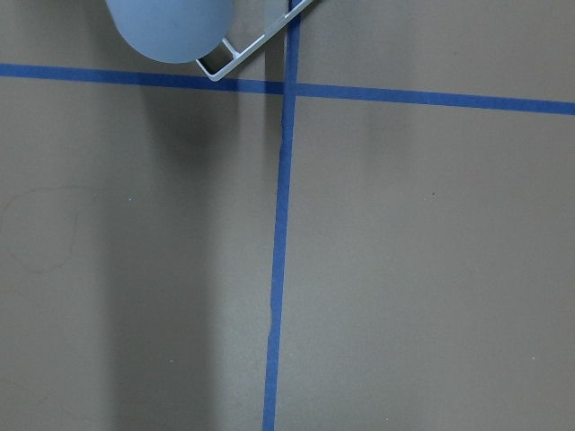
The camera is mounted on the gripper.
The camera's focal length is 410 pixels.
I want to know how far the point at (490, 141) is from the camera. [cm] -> 35.5 centimetres.
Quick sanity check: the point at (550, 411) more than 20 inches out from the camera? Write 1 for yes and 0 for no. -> 0
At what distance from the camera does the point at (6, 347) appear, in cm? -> 35.0 centimetres.
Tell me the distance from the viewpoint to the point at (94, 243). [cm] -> 34.8 centimetres.
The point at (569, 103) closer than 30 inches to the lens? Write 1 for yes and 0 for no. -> 1
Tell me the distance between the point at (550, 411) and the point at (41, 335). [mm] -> 452 millimetres.
